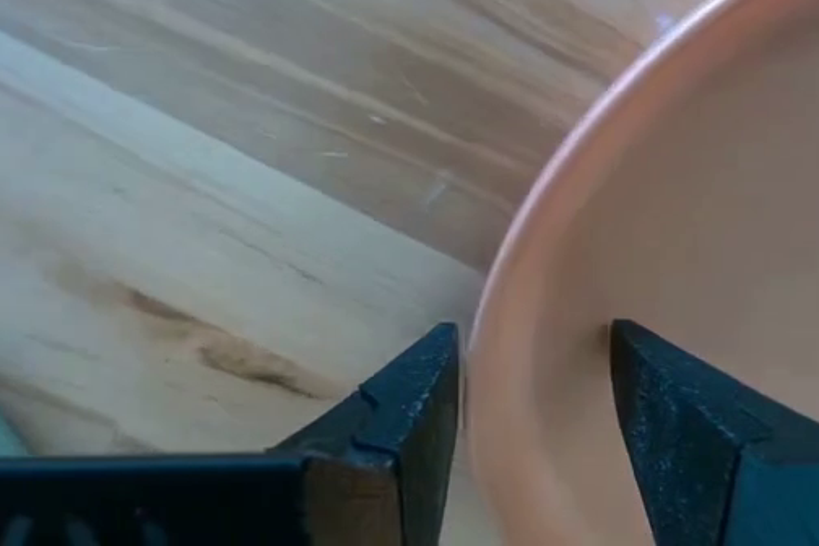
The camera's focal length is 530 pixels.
The gripper's vertical error to the beige plate at [761, 205], expressed in its own frame, is 2.9 centimetres up.
Measured sideways from the fingers, the position of the beige plate at [761, 205] is 4.1 centimetres right.
